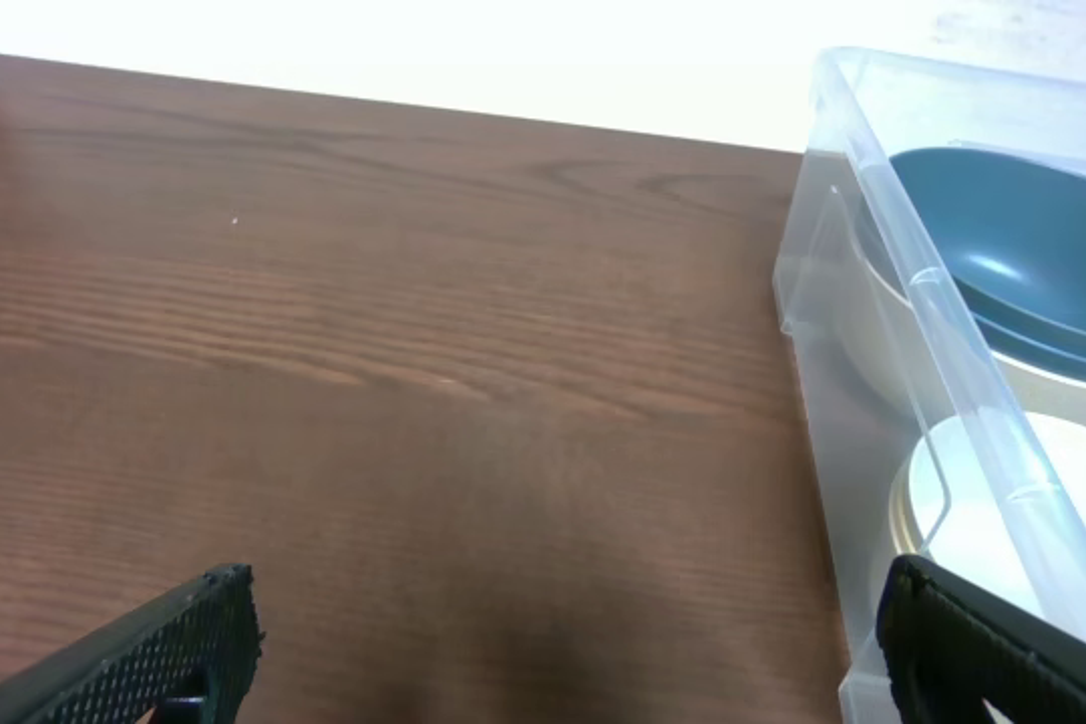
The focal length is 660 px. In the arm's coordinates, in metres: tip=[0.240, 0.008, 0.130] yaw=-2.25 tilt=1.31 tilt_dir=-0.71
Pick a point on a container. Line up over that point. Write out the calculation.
Container: at (901, 103)
Spot straight below the gripper: below the picture
Error right in the picture ≈ 0.197 m
Error up in the picture ≈ 0.320 m
Picture right, in the arm's axes = (cos(yaw), sin(yaw)) = (cos(-2.25), sin(-2.25)) = (-0.628, -0.778)
Picture up, in the arm's axes = (-sin(yaw), cos(yaw)) = (0.778, -0.628)
Move = error right × picture right + error up × picture up = 0.197 × (-0.628, -0.778) + 0.320 × (0.778, -0.628) = (0.125, -0.354) m
Target = tip + move = (0.240, 0.008) + (0.125, -0.354) = (0.365, -0.346) m
Distance to move = √(0.125² + (-0.354)²) = 0.375 m
Already lined up (within 0.02 m)? 0.375 ≥ 0.02, so no
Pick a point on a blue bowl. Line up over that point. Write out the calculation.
Blue bowl: at (1066, 258)
Spot straight below the gripper: below the picture
Error right in the picture ≈ 0.294 m
Error up in the picture ≈ 0.259 m
Picture right, in the arm's axes = (cos(yaw), sin(yaw)) = (cos(-2.25), sin(-2.25)) = (-0.628, -0.778)
Picture up, in the arm's axes = (-sin(yaw), cos(yaw)) = (0.778, -0.628)
Move = error right × picture right + error up × picture up = 0.294 × (-0.628, -0.778) + 0.259 × (0.778, -0.628) = (0.017, -0.391) m
Target = tip + move = (0.240, 0.008) + (0.017, -0.391) = (0.257, -0.383) m
Distance to move = √(0.017² + (-0.391)²) = 0.391 m
Already lined up (within 0.02 m)? 0.391 ≥ 0.02, so no
